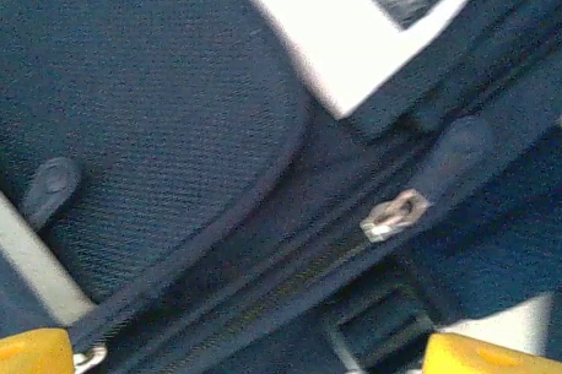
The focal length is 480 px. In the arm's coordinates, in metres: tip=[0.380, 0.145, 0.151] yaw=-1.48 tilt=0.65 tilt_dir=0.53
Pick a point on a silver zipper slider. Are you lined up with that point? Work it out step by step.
Silver zipper slider: pixel (389, 218)
Spot straight below the gripper: (306, 311)
Error right in the image ≈ 0.026 m
Error up in the image ≈ 0.029 m
Image right, in the arm's axes = (cos(yaw), sin(yaw)) = (cos(-1.48), sin(-1.48)) = (0.091, -0.996)
Image up, in the arm's axes = (-sin(yaw), cos(yaw)) = (0.996, 0.091)
Move = error right × image right + error up × image up = 0.026 × (0.091, -0.996) + 0.029 × (0.996, 0.091) = (0.031, -0.023) m
New position = tip + move = (0.380, 0.145) + (0.031, -0.023) = (0.411, 0.122) m
Distance to move = √(0.031² + (-0.023)²) = 0.039 m
Lined up (within 0.02 m)? 0.039 ≥ 0.02, so no
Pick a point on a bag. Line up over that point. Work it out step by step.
Bag: pixel (259, 237)
Spot straight below the gripper: (306, 311)
Error right in the image ≈ -0.014 m
Error up in the image ≈ 0.023 m
Image right, in the arm's axes = (cos(yaw), sin(yaw)) = (cos(-1.48), sin(-1.48)) = (0.091, -0.996)
Image up, in the arm's axes = (-sin(yaw), cos(yaw)) = (0.996, 0.091)
Move = error right × image right + error up × image up = -0.014 × (0.091, -0.996) + 0.023 × (0.996, 0.091) = (0.022, 0.016) m
New position = tip + move = (0.380, 0.145) + (0.022, 0.016) = (0.402, 0.161) m
Distance to move = √(0.022² + 0.016²) = 0.027 m
Lined up already (within 0.02 m)? 0.027 ≥ 0.02, so no
